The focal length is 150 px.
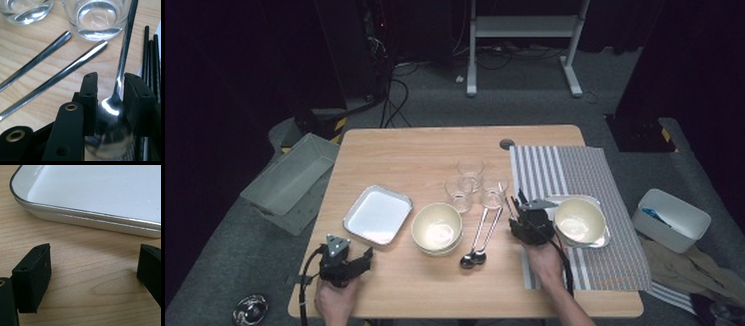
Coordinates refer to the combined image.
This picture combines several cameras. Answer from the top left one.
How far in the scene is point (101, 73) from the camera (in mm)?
136

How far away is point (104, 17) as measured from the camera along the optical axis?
157 millimetres

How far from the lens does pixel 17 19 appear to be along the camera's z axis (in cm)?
17.8

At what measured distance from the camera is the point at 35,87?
5.56 inches

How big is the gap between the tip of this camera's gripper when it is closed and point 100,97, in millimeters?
13

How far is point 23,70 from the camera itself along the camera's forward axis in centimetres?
15.2

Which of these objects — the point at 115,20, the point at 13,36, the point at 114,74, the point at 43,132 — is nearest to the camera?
the point at 43,132

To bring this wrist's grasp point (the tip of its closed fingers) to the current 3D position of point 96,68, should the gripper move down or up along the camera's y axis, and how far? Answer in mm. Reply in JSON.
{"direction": "up", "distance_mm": 18}

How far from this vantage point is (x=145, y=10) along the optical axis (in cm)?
16.2

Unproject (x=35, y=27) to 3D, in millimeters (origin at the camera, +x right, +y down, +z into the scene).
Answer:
(-51, -61, 175)

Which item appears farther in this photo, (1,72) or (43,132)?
(1,72)

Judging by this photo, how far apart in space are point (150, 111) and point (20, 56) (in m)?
0.139

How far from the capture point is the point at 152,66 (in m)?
0.127

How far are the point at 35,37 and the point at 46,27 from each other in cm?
1.8

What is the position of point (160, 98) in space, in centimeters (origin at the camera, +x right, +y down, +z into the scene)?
(6.6, 1.5, 11.3)

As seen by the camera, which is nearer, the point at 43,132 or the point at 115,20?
the point at 43,132

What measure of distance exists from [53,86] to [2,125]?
2.09 inches

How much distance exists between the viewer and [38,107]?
0.435ft

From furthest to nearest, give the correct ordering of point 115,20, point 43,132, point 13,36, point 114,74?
point 13,36
point 115,20
point 114,74
point 43,132

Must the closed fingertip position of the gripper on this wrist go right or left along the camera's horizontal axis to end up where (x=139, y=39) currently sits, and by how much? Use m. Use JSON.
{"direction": "right", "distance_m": 0.039}

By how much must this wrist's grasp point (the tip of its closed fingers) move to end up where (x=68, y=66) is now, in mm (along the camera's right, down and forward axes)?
(-35, -21, 35)

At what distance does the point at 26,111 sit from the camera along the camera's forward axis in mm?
133

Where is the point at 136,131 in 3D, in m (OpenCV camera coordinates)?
(0.029, 0.026, 0.072)

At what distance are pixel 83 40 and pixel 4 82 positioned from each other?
0.289 feet

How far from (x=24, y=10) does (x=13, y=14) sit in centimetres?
1.4

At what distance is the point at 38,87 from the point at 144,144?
0.102 metres
